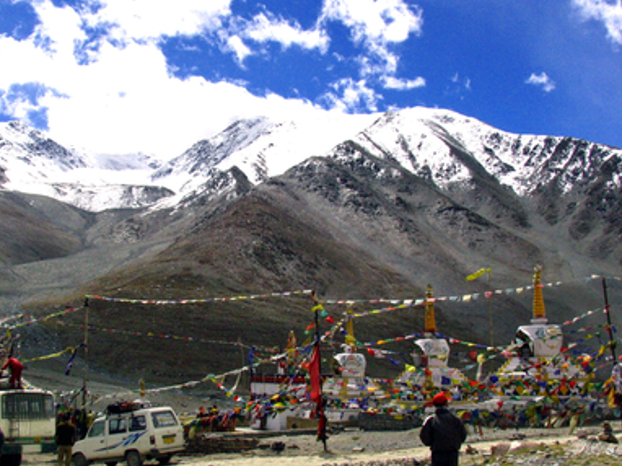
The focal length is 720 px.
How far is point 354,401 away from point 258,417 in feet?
14.1

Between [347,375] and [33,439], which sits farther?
[347,375]

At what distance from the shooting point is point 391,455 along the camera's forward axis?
1912 centimetres

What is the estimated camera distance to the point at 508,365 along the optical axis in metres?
39.1

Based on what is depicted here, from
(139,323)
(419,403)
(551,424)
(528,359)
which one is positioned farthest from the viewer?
(139,323)

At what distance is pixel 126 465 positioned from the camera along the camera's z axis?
20.3 m

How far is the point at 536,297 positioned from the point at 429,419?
1427 inches

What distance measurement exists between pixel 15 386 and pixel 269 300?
55451mm

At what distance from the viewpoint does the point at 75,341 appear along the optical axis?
57.5 meters

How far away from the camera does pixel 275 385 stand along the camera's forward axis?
35.7m

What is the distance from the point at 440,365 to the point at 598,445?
96.1 feet

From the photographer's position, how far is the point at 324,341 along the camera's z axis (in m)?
26.9

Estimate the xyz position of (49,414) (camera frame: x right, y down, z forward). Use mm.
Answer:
(-8138, 5665, 21845)

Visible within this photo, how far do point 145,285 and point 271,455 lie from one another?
55154 mm

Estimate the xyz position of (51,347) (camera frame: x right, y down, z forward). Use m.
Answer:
(-20.58, 9.12, 55.85)

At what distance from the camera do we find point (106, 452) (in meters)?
19.4

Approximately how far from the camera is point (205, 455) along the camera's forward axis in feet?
74.9

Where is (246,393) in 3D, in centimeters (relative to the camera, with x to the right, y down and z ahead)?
(-464, 1158, 5144)

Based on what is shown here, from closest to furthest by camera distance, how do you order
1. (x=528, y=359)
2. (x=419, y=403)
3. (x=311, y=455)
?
(x=311, y=455), (x=419, y=403), (x=528, y=359)

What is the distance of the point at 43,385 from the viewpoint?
1767 inches

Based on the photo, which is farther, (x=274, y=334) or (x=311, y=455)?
(x=274, y=334)

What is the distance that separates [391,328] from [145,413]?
5962 centimetres

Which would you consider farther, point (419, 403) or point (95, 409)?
point (95, 409)
